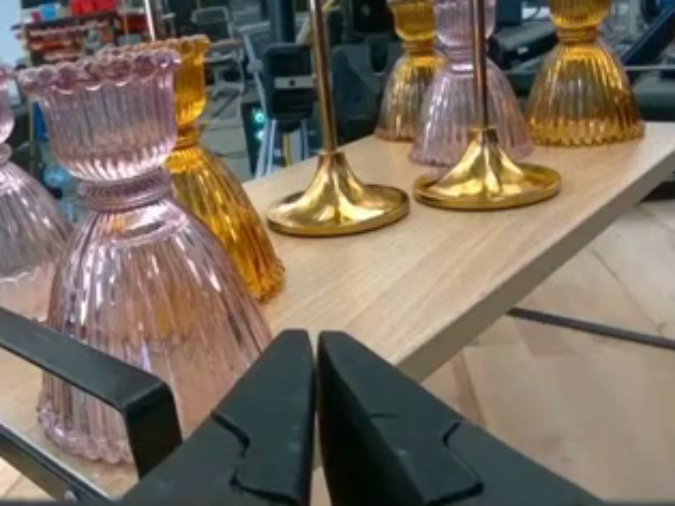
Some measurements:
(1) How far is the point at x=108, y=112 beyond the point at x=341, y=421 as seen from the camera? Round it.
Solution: 3 inches.
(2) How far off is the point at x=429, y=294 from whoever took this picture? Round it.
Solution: 11 inches.
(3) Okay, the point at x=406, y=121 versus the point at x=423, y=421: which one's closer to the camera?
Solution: The point at x=423, y=421.
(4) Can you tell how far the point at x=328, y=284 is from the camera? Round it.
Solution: 12 inches.
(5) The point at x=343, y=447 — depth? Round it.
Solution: 3 inches.
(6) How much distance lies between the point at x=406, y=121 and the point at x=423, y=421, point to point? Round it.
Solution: 16 inches.
